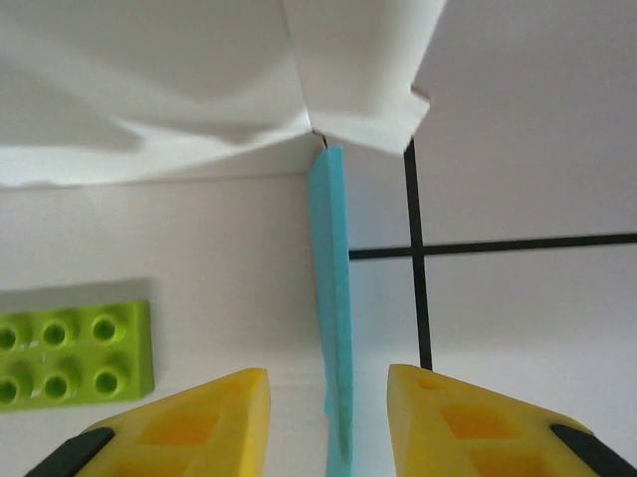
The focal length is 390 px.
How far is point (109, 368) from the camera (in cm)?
12.3
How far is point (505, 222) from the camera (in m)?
0.135
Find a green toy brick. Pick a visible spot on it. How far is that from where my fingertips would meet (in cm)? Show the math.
Where the fingertips would meet: at (326, 387), depth ≈ 9.3 cm
Green toy brick: at (70, 357), depth ≈ 12.7 cm
Forward = object depth - fingertip depth = 12.7 - 9.3 = 3.4 cm
Right of the fingertips ≈ -8.3 cm
Down from the fingertips ≈ 0.3 cm
Straight-line distance = √(forward² + right² + down²) = √(3.4² + (-8.3)² + 0.3²) = 9.0 cm
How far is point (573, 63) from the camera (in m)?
0.139
